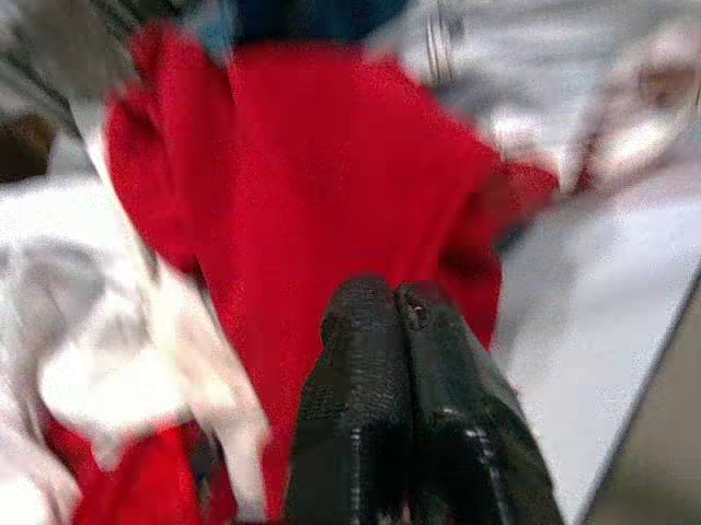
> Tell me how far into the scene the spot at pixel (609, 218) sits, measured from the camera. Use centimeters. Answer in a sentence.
Relative to the camera, the spot at pixel (609, 218) sits at a depth of 19.7 centimeters.
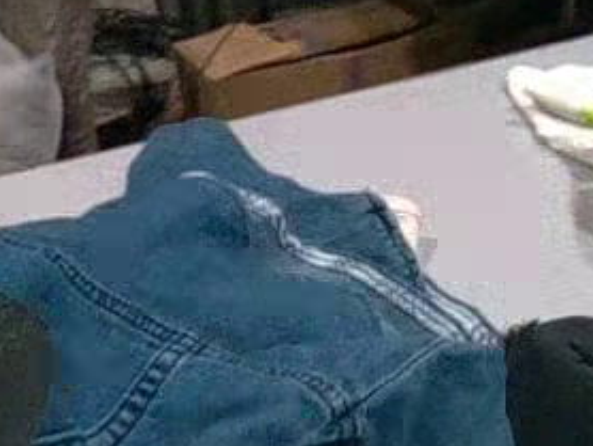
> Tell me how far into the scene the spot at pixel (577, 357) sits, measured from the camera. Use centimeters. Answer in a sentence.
Relative to the camera, the spot at pixel (577, 357) sits at a depth of 8.8 centimeters.
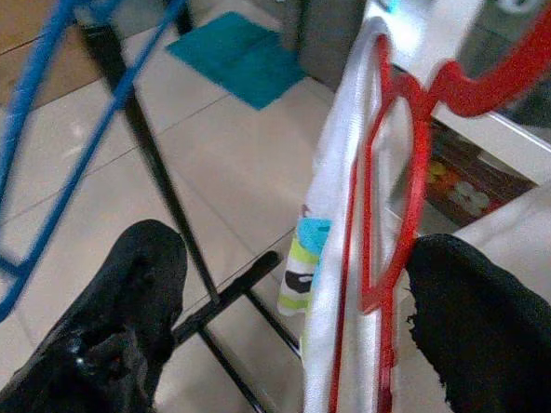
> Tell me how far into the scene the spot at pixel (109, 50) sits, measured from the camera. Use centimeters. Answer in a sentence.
Relative to the camera, the spot at pixel (109, 50) sits at a depth of 31.4 centimeters.
